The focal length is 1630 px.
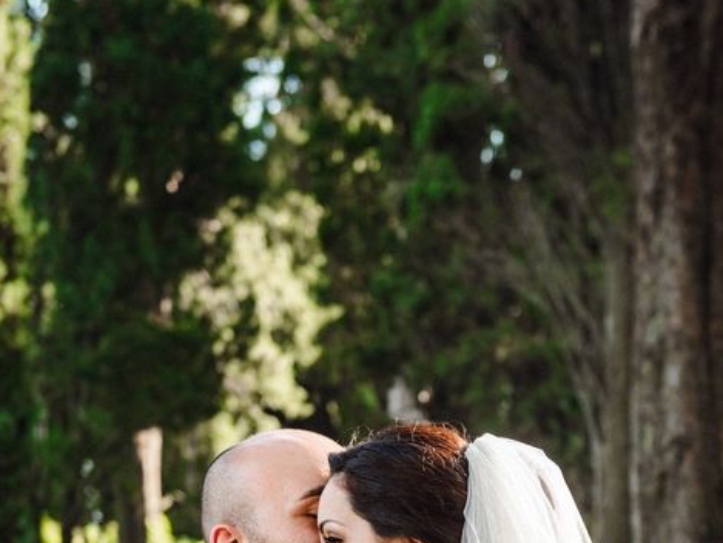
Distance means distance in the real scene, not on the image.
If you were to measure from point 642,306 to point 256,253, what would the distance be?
33.0 ft

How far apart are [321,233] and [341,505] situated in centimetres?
1296

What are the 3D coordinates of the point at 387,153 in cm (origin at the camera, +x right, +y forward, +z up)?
(24, 1507, 109)

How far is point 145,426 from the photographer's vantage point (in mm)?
16132

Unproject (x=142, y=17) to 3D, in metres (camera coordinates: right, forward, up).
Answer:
(-2.32, 17.34, 2.69)

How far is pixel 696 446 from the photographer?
9159 mm

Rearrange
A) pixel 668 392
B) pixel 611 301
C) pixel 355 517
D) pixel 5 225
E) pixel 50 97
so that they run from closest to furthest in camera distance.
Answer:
pixel 355 517
pixel 668 392
pixel 611 301
pixel 5 225
pixel 50 97

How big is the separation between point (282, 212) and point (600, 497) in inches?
357

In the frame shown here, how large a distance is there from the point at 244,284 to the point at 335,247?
2604mm

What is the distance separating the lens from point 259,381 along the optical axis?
1790 cm

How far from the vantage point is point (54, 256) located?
1637 cm

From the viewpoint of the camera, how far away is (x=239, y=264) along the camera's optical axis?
60.5 ft

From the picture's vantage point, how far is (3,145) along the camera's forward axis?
1433 centimetres

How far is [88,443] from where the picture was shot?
53.9 ft

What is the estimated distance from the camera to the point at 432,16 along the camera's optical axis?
13707 millimetres

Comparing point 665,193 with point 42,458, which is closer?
point 665,193

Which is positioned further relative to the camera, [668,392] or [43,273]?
[43,273]

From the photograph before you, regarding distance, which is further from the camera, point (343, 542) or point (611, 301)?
point (611, 301)

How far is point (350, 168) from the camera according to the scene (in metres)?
16.1

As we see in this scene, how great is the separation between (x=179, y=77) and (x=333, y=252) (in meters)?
2.64

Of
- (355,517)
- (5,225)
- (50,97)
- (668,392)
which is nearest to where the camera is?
(355,517)

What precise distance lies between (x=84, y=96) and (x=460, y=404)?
5159 millimetres

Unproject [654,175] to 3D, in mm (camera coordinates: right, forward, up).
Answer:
(1711, 9479, 563)
